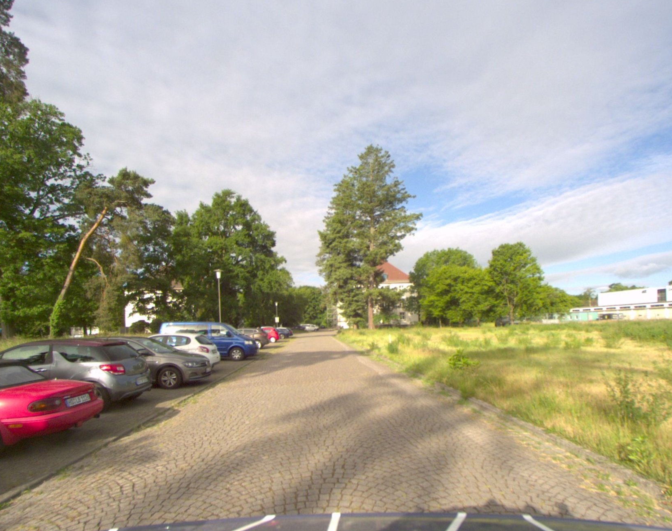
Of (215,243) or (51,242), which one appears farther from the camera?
(215,243)

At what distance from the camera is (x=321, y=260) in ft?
210

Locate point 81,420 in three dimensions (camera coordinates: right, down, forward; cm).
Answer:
(-365, 221, 505)

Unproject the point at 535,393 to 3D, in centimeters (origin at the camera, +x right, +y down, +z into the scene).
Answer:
(428, 273, 760)

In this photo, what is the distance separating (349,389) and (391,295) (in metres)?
47.5

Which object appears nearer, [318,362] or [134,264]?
[318,362]

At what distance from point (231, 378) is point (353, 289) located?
47974mm

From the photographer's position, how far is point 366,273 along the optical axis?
56696 mm

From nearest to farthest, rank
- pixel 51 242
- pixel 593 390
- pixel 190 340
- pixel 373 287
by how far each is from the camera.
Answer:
1. pixel 593 390
2. pixel 190 340
3. pixel 51 242
4. pixel 373 287

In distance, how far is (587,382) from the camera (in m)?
8.65

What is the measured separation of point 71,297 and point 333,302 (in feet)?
122

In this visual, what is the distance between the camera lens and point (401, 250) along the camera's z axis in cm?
5677

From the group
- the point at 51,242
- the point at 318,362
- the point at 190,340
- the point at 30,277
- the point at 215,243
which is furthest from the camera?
the point at 215,243

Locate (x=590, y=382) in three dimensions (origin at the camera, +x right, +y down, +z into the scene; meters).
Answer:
(6.13, 2.81, 8.57)

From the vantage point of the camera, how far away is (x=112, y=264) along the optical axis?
140 ft

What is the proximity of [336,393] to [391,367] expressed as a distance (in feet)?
19.9

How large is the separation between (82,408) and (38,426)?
28.1 inches

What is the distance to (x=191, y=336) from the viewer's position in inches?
532

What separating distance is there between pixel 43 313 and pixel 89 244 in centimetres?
904

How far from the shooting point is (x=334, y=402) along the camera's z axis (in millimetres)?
7757

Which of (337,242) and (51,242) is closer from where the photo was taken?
(51,242)

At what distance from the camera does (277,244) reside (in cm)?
7234

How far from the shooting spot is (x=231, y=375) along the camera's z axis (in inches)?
512
